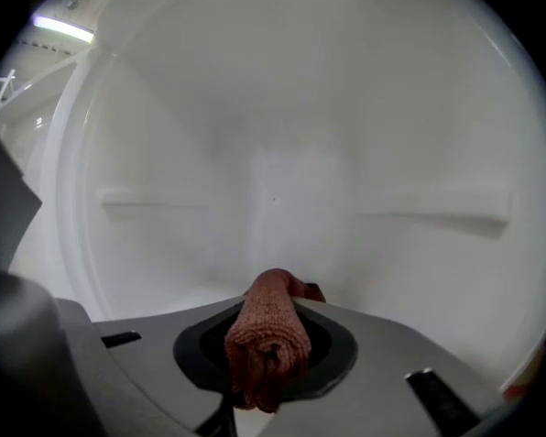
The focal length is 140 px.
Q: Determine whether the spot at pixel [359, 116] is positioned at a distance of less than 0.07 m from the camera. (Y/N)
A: N
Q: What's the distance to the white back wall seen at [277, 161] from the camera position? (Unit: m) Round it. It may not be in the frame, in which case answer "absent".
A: I'd estimate 0.17 m.
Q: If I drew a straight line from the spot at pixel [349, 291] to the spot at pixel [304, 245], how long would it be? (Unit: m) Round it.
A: It's about 0.09 m.
